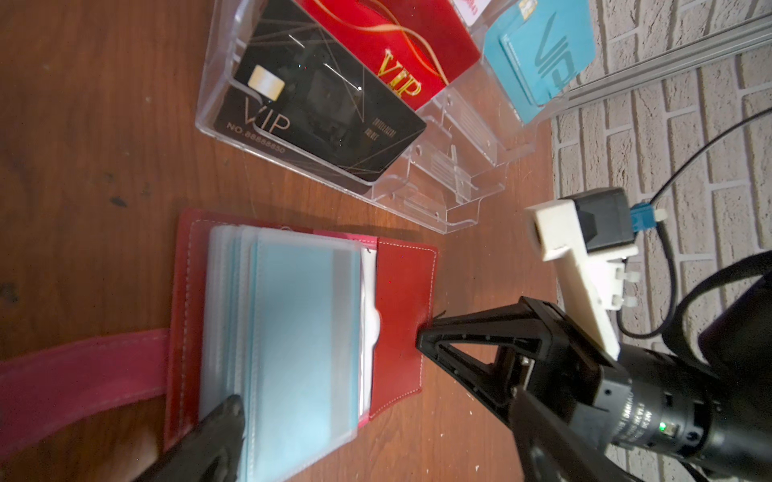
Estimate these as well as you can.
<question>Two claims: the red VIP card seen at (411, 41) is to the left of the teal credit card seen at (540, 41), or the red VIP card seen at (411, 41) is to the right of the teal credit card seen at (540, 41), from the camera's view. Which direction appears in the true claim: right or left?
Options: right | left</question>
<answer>left</answer>
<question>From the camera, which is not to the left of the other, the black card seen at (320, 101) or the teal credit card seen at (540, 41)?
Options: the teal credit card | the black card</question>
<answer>the teal credit card</answer>
